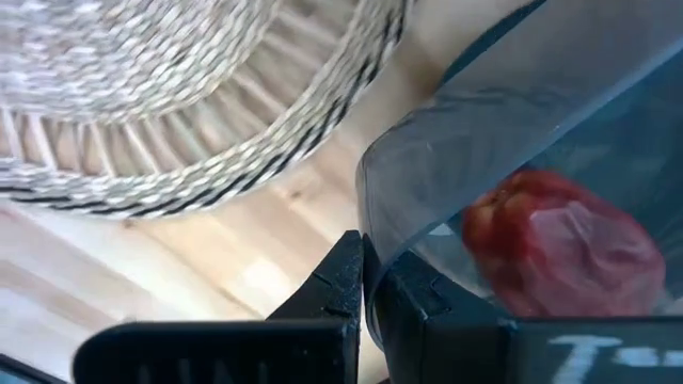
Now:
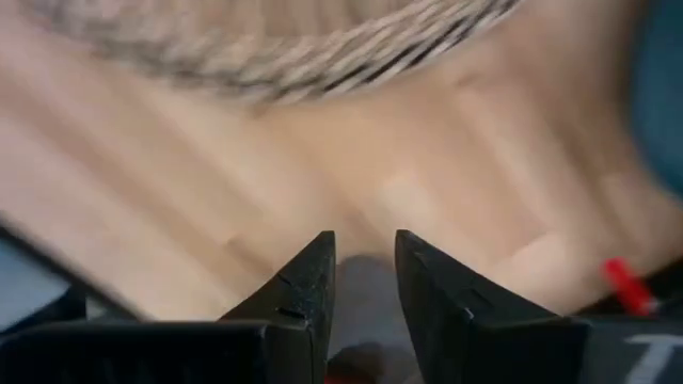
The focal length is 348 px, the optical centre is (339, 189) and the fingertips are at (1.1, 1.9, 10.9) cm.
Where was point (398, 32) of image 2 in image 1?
[228, 167]
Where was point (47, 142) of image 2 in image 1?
out of view
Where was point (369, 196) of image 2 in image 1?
[234, 281]
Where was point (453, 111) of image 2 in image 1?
[289, 217]
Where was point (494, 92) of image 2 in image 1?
[320, 202]
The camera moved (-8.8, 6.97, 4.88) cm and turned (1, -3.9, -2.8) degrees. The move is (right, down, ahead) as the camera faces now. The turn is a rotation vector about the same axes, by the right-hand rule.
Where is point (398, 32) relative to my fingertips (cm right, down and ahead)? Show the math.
In image 1: (228, 167)
Lens distortion: small
Corrected for the turn = (228, 167) rotated by (-1, 3.9, 2.8) degrees = (255, 169)
Disparity in x = 255 − 398 = -143 px
Pixels from centre = 255 − 339 = -84 px
Depth = (focal length × move right − pixels from centre × move ahead) ÷ disparity = (348 × (-8.8) − (-84) × 4.88) ÷ (-143) = (-3062.4 − (-409.92)) ÷ (-143) = -2652.48 ÷ (-143) = 18.5 cm
Right of the camera = (x − centre x) × depth ÷ focal length = (398 − 339) × 18.5 ÷ 348 = 3.1 cm
Down from the camera = (y − centre y) × depth ÷ focal length = (32 − 189) × 18.5 ÷ 348 = -8.3 cm
From the fingertips = (right, down, depth) − fingertips = (3.1, -8.3, 18.5) − (1.1, 1.9, 10.9) = (2.0, -10.2, 7.6) cm
If I closed now, would that point be between the fingertips? no
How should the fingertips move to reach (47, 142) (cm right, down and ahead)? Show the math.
In image 1: out of view, so can't triangulate
Depth by eye ≈ 21.5 cm
Right of the camera ≈ -18.3 cm
Down from the camera ≈ -2.9 cm
From the fingertips = (right, down, depth) − fingertips = (-18.3, -2.9, 21.5) − (1.1, 1.9, 10.9) = (-19.4, -4.8, 10.6) cm
If I closed now, would that point be between the fingertips? no
